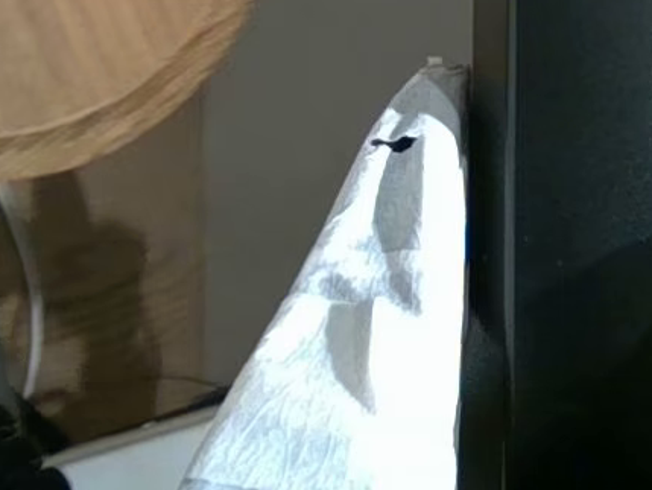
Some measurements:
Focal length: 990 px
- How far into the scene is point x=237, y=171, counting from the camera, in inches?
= 54.1
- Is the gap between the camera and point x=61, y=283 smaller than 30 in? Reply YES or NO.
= NO.
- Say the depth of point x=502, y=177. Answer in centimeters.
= 9.7
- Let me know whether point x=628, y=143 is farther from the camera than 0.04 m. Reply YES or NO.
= YES.
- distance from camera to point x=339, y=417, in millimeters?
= 72
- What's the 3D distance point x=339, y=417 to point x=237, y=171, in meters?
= 1.312
